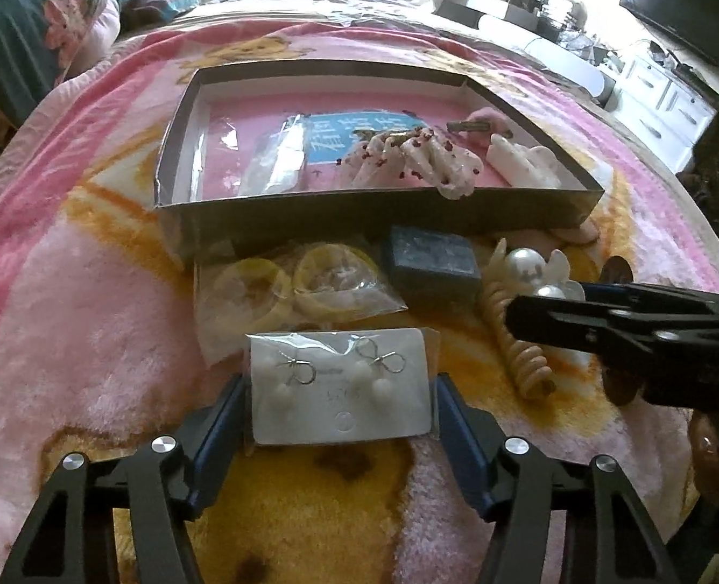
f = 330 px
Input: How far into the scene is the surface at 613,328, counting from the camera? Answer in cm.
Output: 9.0
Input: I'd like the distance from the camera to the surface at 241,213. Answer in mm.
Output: 129
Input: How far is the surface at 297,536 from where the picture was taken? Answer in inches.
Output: 3.4
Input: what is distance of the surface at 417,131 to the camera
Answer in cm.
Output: 16.5
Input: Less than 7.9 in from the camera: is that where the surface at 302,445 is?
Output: Yes
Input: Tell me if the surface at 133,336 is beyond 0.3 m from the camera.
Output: No
